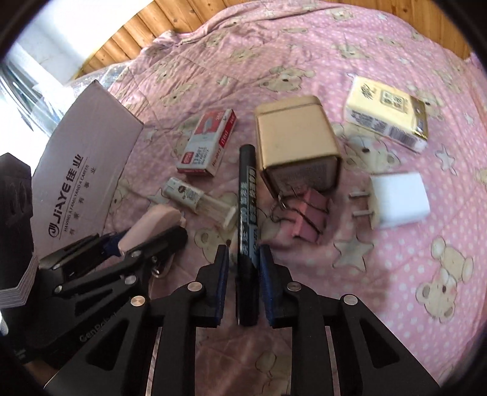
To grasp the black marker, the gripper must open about 13 millimetres.
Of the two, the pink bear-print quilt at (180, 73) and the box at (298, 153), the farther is the pink bear-print quilt.
